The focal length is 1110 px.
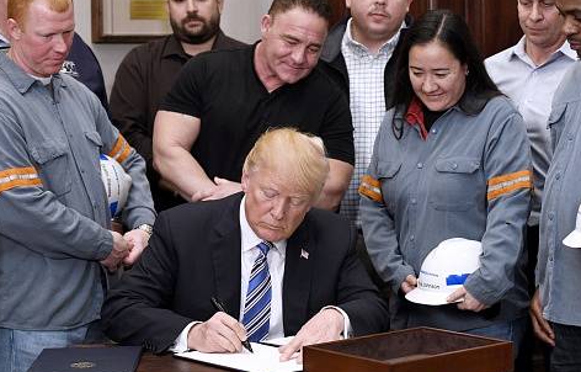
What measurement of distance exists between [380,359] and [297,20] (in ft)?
4.78

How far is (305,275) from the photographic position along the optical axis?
2573 mm

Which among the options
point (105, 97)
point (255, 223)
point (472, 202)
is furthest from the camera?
point (105, 97)

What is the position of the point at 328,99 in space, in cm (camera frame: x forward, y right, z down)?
(340, 12, -27)

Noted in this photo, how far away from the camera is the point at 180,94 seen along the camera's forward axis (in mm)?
3416

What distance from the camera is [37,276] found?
2836 mm

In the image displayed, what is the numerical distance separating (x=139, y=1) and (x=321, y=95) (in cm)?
125

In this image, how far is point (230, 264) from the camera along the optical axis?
2.55 m

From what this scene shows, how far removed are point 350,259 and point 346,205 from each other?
98cm

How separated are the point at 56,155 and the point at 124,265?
37 centimetres

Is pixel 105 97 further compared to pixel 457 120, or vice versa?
pixel 105 97

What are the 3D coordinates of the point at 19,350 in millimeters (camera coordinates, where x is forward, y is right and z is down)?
(2807, -692, 419)

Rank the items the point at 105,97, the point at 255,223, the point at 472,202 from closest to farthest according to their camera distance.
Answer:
the point at 255,223 < the point at 472,202 < the point at 105,97

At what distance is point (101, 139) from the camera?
312 cm

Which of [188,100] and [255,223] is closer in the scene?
[255,223]

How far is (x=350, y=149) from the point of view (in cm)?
342

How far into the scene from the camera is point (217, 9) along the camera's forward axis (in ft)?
13.4

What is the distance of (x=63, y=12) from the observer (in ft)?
9.39

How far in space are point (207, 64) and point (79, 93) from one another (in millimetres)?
491

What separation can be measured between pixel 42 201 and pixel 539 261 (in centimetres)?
130

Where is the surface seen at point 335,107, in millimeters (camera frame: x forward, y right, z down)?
(3394, 138, -240)

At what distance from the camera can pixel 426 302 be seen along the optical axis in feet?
9.44
